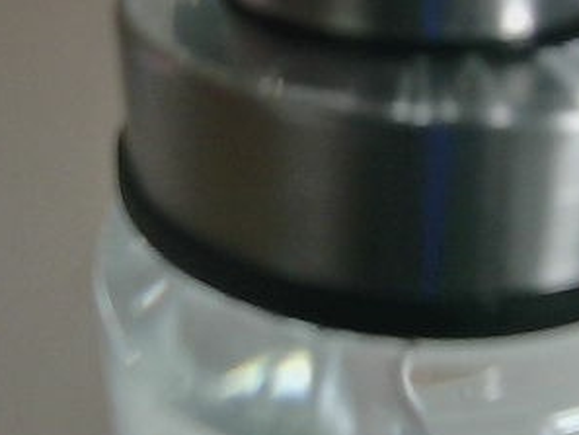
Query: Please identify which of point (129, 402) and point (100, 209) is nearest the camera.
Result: Point (129, 402), I think.
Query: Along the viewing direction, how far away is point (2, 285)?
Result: I'd say 432 mm.
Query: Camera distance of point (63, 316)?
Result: About 476 mm from the camera.
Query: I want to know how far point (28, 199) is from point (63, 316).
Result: About 65 mm.
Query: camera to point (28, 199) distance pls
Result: Estimated at 458 mm.
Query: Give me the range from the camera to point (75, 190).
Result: About 500 mm.
